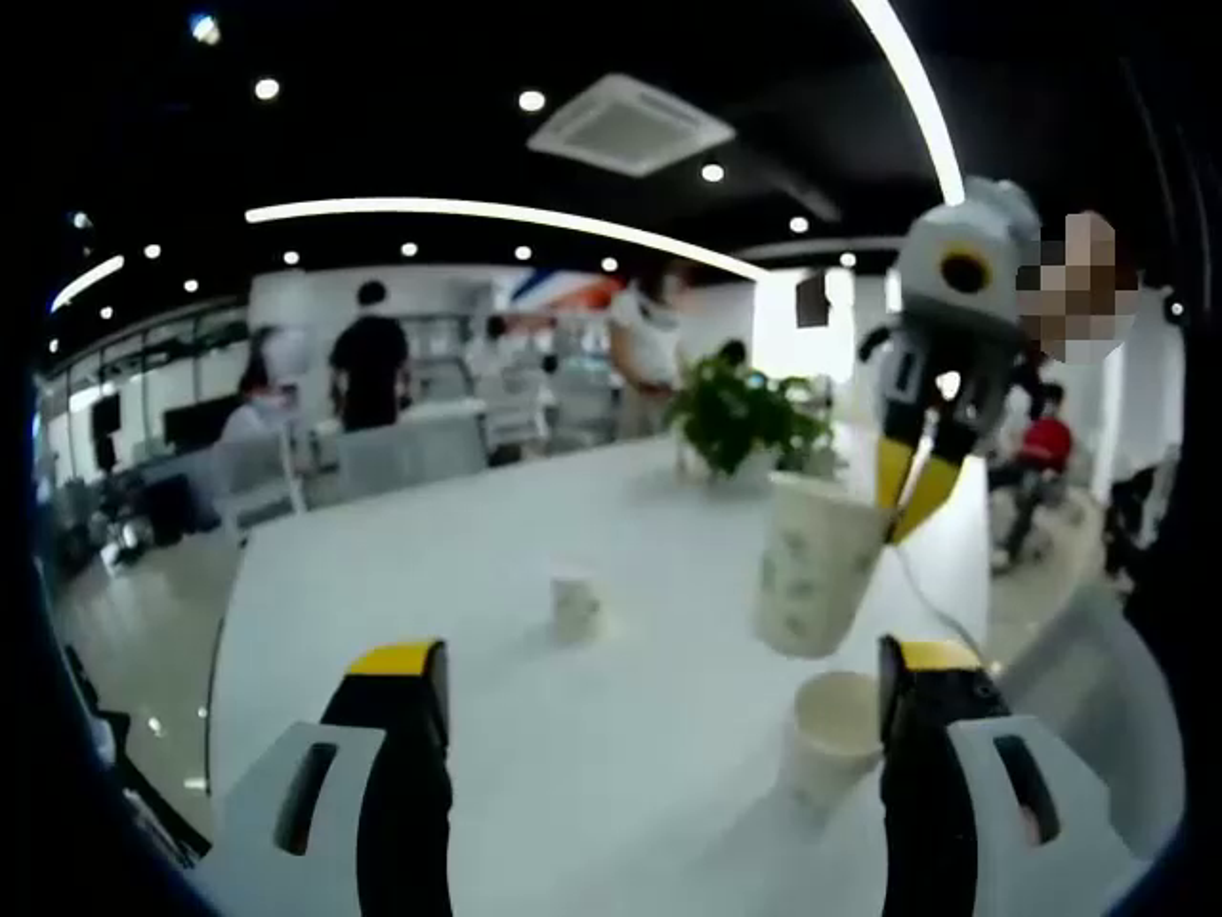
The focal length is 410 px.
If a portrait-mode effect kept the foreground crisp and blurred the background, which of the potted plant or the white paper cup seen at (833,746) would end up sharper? the white paper cup
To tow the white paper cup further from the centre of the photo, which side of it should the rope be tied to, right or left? right
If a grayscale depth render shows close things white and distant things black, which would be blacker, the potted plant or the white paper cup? the potted plant
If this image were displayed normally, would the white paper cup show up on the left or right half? right
